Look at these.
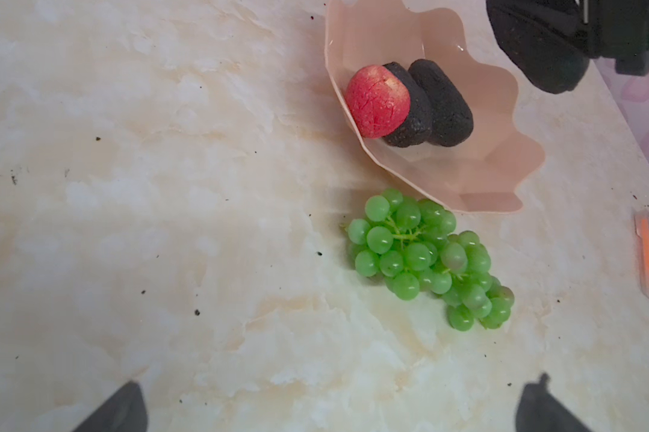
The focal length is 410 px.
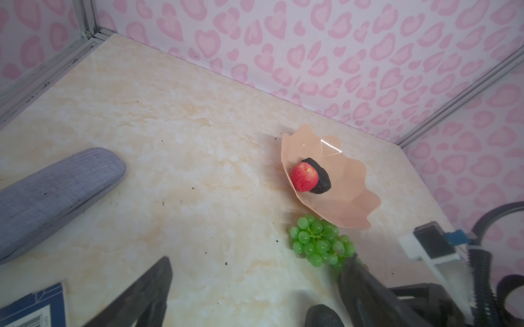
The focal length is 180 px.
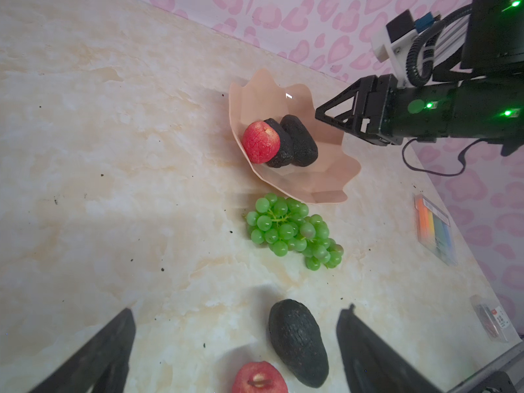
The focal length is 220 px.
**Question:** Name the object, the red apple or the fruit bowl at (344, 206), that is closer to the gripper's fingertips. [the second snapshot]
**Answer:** the red apple

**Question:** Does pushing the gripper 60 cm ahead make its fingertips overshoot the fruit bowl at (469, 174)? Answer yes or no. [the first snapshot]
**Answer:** yes

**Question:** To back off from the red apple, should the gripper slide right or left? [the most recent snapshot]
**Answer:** left

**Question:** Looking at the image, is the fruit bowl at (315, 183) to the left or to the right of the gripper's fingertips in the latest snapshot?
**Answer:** right

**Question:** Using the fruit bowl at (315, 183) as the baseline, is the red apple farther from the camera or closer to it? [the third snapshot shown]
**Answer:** closer

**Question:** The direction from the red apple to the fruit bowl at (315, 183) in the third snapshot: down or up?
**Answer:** up

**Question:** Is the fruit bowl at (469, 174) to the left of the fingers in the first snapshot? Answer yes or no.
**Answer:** no

